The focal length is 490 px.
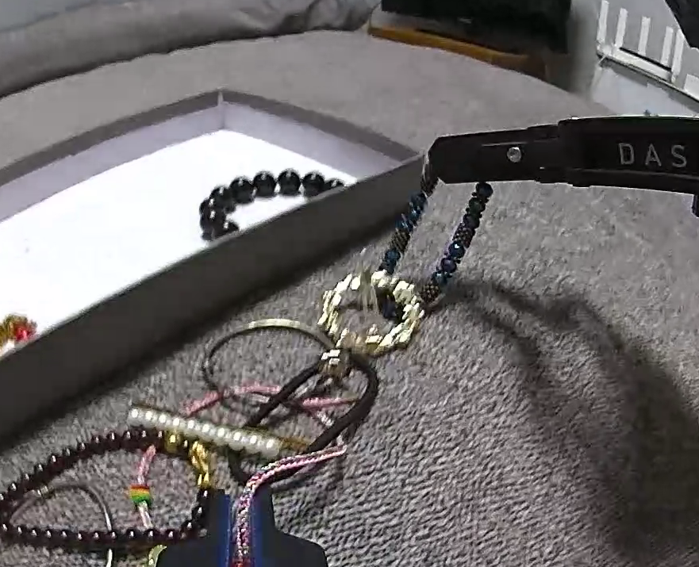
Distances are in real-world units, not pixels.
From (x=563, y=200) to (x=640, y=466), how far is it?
0.21 metres

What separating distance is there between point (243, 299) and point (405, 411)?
86 millimetres

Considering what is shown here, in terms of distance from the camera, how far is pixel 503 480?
14.2 centimetres

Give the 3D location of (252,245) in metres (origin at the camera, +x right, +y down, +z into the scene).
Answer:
(-0.038, -0.016, 0.193)

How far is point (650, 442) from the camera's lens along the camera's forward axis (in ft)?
0.54

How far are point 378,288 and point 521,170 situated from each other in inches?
3.20

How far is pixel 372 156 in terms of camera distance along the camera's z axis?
298 millimetres

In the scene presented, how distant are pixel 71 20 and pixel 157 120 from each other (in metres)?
0.58

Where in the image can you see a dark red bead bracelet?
(51, 488)

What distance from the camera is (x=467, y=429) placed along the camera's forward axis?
15.5 cm

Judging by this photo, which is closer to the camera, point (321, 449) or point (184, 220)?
point (321, 449)

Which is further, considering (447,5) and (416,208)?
(447,5)

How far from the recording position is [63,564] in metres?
0.10

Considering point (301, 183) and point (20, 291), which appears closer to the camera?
point (20, 291)

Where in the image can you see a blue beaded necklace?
(470, 226)

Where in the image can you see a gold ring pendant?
[375,314]

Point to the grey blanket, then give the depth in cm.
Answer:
(521, 494), 13.9 cm

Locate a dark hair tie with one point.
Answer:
(344,392)

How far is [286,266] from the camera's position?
21.7 cm

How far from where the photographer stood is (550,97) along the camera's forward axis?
632mm

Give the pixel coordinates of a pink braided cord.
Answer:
(290, 467)

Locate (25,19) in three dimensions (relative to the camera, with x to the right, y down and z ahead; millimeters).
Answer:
(-1271, -1252, 1560)

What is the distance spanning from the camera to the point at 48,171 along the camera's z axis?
0.28m
